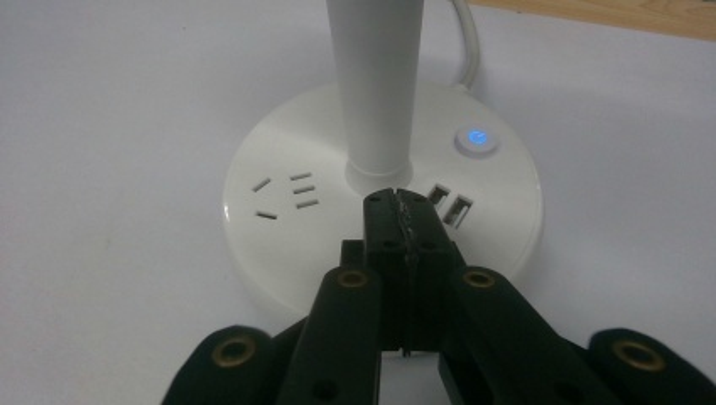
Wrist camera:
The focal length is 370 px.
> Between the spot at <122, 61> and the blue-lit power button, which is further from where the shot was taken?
the spot at <122, 61>
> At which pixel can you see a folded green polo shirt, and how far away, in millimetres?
no folded green polo shirt visible
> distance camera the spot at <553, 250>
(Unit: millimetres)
roughly 147mm
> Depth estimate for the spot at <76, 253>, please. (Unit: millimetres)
roughly 155mm
